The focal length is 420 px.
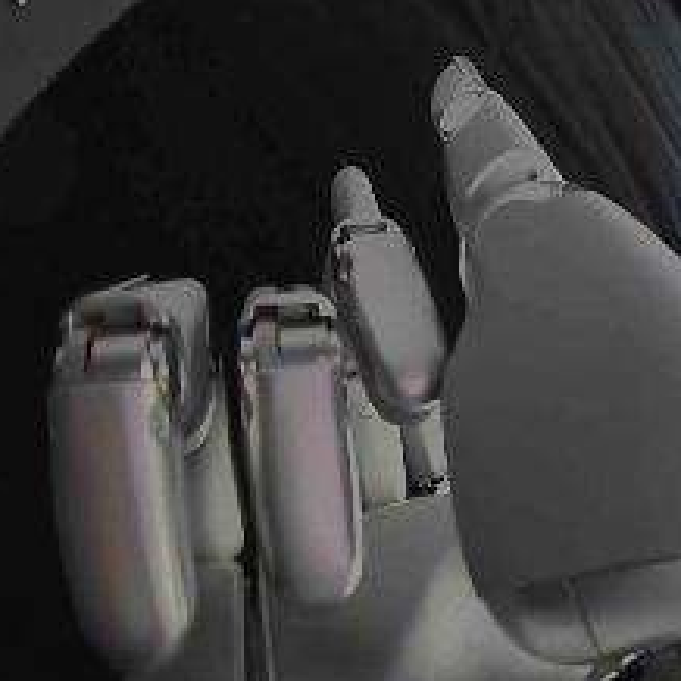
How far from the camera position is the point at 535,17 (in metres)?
1.04

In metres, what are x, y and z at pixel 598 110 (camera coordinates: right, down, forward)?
(0.830, -0.602, 1.105)

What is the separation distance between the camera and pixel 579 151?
1.02m

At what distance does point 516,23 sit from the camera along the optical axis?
0.98 meters

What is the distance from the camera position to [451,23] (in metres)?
0.86

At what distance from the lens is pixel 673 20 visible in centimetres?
181.8

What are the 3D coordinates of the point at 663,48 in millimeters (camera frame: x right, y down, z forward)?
(1720, -1273, 1573)

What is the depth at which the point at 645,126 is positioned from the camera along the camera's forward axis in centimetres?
125.1

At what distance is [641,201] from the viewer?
1.13 metres

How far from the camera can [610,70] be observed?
3.954 ft

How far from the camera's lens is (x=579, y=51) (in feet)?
3.68

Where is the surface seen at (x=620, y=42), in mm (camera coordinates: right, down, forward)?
(1142, -1010, 1298)
